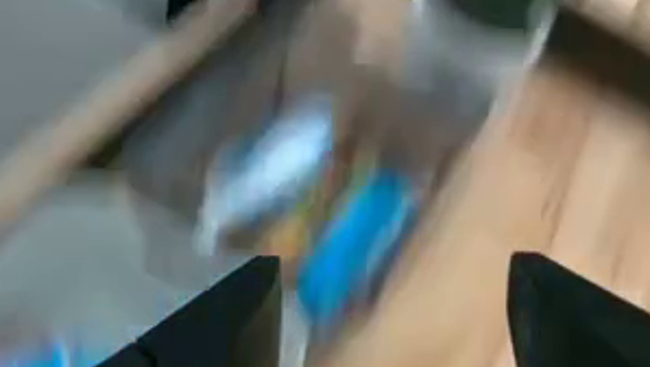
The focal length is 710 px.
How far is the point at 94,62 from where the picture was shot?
4.795 ft

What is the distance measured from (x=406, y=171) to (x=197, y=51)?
0.153m

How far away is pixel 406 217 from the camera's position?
39.6cm

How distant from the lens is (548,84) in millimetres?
523

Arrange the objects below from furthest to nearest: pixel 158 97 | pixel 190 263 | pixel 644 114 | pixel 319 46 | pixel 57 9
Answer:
pixel 57 9
pixel 644 114
pixel 319 46
pixel 158 97
pixel 190 263

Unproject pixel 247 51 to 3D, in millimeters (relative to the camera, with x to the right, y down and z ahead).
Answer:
(-50, -85, 456)

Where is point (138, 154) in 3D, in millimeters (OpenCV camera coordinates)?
(-105, -17, 402)

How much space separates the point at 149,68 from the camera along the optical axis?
1.411 feet

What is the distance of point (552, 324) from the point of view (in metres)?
0.088

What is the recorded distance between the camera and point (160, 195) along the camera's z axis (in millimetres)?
393

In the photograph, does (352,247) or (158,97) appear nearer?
(352,247)

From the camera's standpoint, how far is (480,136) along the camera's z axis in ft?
1.571

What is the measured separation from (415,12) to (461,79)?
5.3cm

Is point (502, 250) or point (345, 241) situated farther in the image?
point (502, 250)

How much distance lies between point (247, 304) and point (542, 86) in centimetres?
47.5

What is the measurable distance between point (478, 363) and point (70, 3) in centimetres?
139.8

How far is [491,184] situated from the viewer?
45.9 cm

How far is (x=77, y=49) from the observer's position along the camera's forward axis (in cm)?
146.9

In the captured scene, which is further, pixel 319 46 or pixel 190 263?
pixel 319 46

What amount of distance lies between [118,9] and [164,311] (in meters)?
1.323

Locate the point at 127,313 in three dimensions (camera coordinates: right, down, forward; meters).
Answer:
(-0.099, 0.065, 0.358)

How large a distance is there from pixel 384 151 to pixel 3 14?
131.8 cm

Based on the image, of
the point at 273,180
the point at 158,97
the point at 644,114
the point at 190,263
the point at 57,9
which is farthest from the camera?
the point at 57,9
